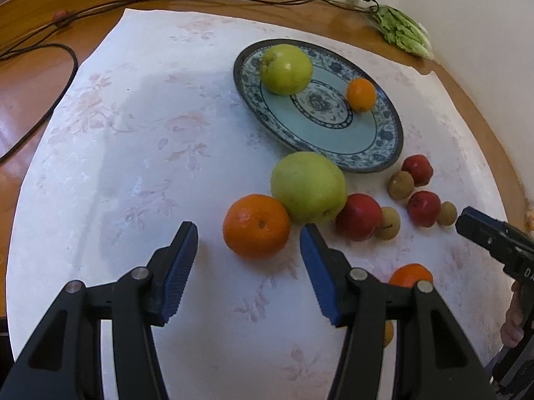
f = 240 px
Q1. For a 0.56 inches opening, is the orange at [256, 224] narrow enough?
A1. No

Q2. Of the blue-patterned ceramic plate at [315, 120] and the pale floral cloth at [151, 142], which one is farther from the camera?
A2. The blue-patterned ceramic plate is more distant.

